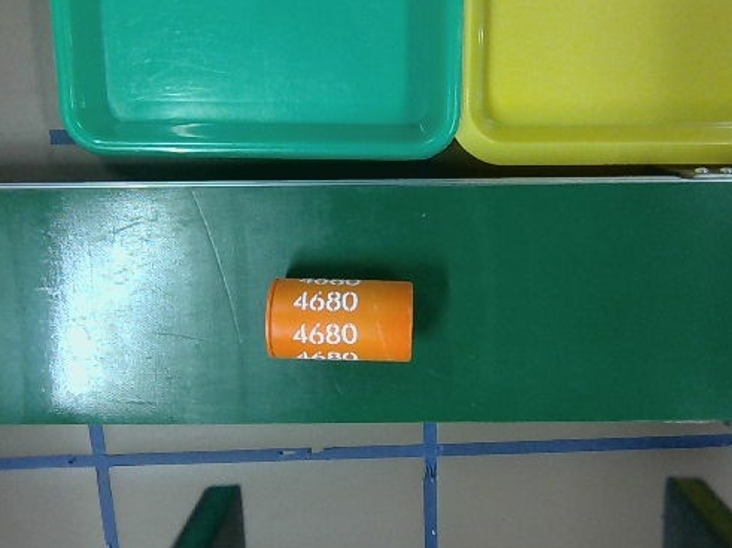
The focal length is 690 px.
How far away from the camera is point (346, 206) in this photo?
40.7 centimetres

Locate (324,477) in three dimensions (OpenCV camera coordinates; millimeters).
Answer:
(-31, 151, 524)

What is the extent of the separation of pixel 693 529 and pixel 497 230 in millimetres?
286

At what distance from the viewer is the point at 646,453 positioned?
50.7cm

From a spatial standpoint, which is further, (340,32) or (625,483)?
(625,483)

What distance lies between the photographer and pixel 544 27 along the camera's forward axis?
1.430 feet

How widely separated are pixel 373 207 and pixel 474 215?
0.060m

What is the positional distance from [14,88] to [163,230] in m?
0.156

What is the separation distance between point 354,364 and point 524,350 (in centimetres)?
10.5

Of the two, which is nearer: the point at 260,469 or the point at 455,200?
the point at 455,200

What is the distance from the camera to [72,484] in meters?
0.535

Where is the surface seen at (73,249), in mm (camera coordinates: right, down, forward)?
(-174, -15, 421)

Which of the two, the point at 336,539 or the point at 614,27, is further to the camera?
the point at 336,539

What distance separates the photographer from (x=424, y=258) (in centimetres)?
41.2

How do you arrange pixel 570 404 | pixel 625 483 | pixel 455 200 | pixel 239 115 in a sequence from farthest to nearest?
pixel 625 483
pixel 239 115
pixel 570 404
pixel 455 200

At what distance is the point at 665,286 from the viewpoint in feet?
1.336

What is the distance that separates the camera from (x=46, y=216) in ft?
1.366

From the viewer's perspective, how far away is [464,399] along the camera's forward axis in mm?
431

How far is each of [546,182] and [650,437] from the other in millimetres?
229

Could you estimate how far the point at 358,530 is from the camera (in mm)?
534

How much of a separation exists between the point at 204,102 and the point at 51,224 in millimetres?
122

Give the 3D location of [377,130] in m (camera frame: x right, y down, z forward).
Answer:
(0.008, -0.093, 0.446)

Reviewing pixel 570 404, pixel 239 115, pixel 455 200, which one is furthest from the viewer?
pixel 239 115
